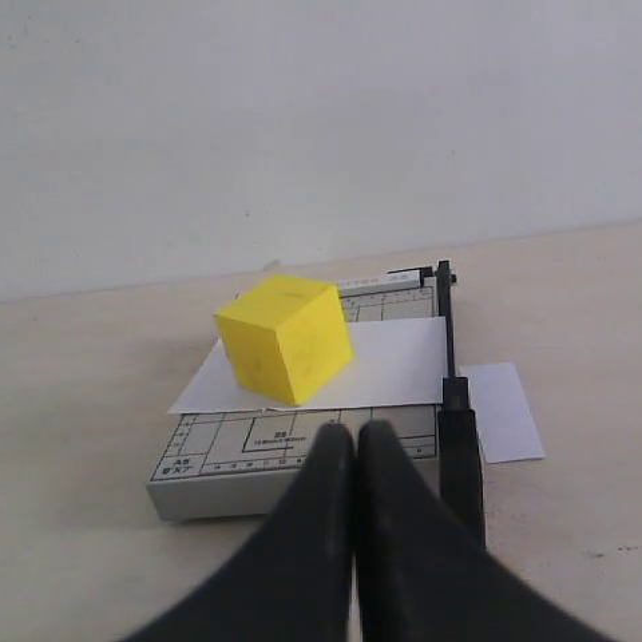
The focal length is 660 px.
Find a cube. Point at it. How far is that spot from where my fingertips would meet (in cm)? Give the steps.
Where the fingertips would meet: at (354, 467), depth: about 12.0 cm
Cube: at (284, 331), depth: about 41.2 cm
Forward = object depth - fingertip depth = 41.2 - 12.0 = 29.2 cm
Right of the fingertips: about -4.6 cm
Down from the fingertips: about -0.8 cm
Total distance = sqrt(forward^2 + right^2 + down^2) = sqrt(29.2^2 + (-4.6)^2 + (-0.8)^2) = 29.6 cm
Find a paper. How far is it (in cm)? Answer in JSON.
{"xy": [396, 368], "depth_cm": 45.3}
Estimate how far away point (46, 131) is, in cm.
69.0
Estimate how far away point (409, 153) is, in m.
0.658
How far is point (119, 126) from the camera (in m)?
0.679
